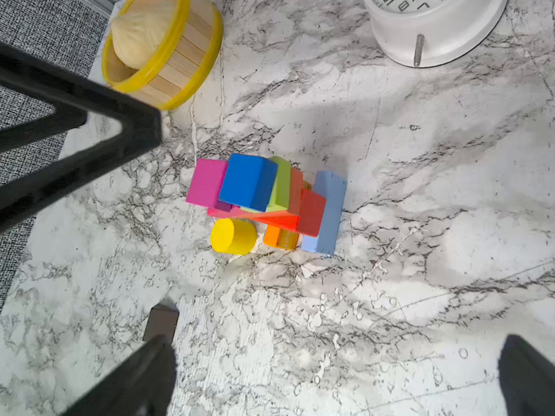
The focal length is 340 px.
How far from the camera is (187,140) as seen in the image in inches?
17.44

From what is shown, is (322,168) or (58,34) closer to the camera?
(322,168)

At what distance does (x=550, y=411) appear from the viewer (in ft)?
0.22

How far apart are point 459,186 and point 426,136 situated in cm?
4.6

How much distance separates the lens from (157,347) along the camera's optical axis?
9.9 cm

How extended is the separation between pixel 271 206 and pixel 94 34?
752 mm

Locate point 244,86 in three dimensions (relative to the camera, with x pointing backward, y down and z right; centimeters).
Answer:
(-39.8, -13.7, -3.7)

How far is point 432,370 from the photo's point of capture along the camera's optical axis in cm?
21.7

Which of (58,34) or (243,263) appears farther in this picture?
(58,34)

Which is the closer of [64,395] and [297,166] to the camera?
[297,166]

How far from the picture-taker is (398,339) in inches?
9.21

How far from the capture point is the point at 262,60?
38.8cm

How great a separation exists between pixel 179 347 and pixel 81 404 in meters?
0.31

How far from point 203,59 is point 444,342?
1.311ft

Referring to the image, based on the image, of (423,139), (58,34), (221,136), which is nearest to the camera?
(423,139)

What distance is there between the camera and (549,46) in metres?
0.20

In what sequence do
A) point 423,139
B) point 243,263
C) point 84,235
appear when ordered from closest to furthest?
point 423,139 → point 243,263 → point 84,235

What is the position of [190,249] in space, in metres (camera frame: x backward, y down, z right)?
(-0.394, 0.039, -0.090)

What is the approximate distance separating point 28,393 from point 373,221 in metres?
0.52

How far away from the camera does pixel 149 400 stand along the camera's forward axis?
0.315ft

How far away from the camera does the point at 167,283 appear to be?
405mm

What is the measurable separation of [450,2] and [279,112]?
0.20m

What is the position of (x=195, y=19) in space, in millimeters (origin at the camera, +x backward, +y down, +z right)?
(-418, -221, -100)
